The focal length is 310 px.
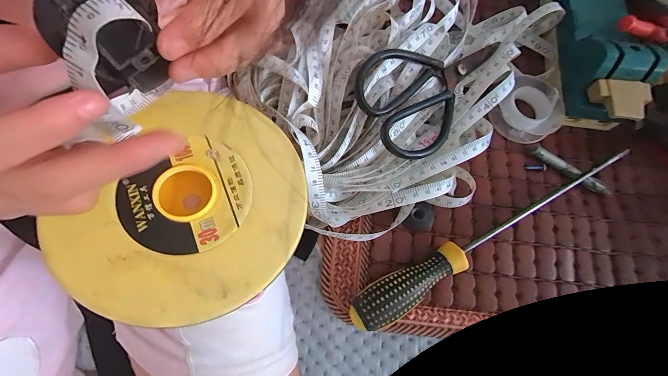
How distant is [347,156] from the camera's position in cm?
27.4

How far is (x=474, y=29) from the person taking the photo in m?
0.35

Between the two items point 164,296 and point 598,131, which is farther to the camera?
point 598,131

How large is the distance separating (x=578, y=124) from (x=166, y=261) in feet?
1.26

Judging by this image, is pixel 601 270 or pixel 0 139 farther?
pixel 601 270

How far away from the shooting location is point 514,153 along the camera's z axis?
0.978 feet

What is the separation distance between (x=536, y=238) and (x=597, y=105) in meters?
0.13

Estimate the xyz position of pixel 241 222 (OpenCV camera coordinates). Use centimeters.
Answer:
(-5.8, 2.1, 19.1)

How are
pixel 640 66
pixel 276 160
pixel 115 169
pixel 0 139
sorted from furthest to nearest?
pixel 640 66 → pixel 276 160 → pixel 115 169 → pixel 0 139

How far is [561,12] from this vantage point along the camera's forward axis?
1.043ft

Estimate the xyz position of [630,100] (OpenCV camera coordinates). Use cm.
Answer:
(25.6, -7.5, 26.4)

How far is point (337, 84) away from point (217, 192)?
139 mm

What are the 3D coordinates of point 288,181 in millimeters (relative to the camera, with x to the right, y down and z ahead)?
(-30, -4, 205)

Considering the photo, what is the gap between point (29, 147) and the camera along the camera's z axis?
96 millimetres

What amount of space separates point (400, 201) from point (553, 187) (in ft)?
0.51

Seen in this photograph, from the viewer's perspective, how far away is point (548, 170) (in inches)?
11.50

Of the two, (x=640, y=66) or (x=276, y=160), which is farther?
(x=640, y=66)

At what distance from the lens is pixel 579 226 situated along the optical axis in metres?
0.27

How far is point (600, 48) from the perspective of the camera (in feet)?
0.89

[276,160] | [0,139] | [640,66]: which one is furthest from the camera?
[640,66]

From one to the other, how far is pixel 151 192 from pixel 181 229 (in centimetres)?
2.9

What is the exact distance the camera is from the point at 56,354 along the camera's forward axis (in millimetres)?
231

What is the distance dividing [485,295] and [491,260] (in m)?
0.03
